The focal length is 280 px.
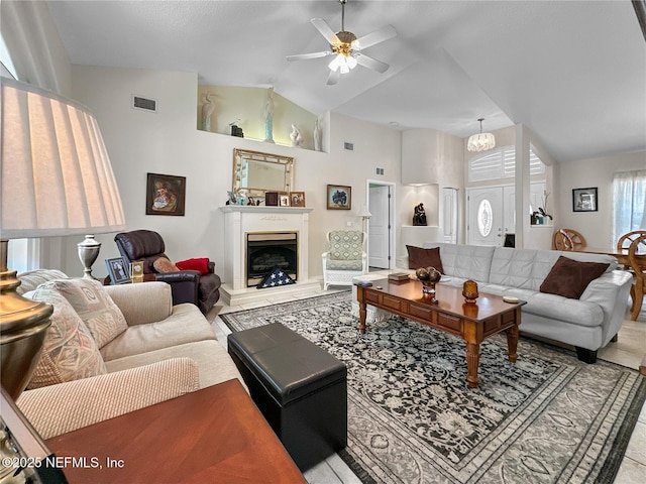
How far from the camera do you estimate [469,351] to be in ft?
6.42

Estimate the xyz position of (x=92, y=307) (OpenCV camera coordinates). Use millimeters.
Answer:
(-1246, 352, 1496)

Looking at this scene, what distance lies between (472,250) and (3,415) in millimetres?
4201

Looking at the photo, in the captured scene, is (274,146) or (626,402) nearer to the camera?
(626,402)

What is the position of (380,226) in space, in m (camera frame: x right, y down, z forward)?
(1.46, -0.40, 7.08)

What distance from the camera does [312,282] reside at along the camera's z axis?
15.9 ft

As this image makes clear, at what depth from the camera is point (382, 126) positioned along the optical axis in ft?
21.5

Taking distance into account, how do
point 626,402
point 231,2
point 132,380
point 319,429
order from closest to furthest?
1. point 132,380
2. point 319,429
3. point 626,402
4. point 231,2

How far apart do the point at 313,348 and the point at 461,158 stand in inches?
296

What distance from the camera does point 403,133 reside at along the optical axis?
6891 millimetres

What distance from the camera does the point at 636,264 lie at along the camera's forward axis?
331 centimetres

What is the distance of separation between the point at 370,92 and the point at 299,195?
2.28 m

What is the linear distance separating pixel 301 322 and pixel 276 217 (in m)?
2.02

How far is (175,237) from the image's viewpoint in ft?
13.7

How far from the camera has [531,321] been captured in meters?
2.62

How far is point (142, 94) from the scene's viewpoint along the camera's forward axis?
3898 millimetres

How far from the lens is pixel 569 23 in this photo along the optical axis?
276cm

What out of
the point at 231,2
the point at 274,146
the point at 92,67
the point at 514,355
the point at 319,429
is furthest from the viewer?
the point at 274,146

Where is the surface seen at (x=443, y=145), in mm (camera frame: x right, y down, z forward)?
(3015, -2410, 6922)

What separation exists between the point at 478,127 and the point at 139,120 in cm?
686

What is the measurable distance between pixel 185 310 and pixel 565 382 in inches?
114

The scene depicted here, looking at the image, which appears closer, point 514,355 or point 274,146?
point 514,355

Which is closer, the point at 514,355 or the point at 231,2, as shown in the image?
the point at 514,355
